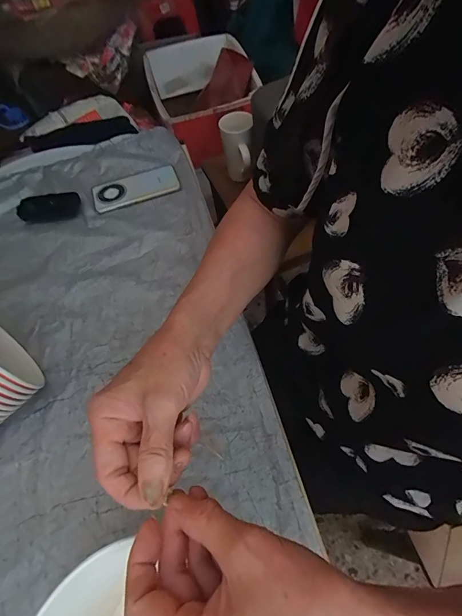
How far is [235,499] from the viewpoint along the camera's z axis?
367 mm

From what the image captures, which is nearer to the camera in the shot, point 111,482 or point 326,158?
point 111,482

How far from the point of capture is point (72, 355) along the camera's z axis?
0.48 metres

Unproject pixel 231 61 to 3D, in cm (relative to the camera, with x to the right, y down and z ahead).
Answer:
(0.1, -95.6, 132.6)

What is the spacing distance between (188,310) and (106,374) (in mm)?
232

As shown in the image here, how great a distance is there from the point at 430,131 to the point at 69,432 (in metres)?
0.46

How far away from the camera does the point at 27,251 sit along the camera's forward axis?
58.4 cm

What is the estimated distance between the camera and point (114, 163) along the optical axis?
70.5cm

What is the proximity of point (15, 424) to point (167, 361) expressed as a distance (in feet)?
0.99

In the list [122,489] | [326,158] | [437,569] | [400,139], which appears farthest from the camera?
[437,569]

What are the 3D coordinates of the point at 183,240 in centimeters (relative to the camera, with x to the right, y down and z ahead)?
(-8.0, -11.2, 57.3)

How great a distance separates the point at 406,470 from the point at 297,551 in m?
0.23

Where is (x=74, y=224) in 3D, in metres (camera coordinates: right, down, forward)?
(-0.281, -0.150, 0.615)

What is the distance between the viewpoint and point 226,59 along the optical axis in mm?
1313

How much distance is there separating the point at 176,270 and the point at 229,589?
0.43 metres

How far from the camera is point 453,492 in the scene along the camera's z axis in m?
0.34

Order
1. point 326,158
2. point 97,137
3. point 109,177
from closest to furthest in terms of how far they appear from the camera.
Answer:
1. point 326,158
2. point 109,177
3. point 97,137

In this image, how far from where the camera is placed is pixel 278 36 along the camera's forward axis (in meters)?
1.71

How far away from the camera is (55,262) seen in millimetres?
566

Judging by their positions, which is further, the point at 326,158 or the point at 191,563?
the point at 326,158

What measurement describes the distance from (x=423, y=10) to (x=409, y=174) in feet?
0.28

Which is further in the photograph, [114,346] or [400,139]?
[114,346]

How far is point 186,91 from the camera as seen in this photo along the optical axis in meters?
1.57
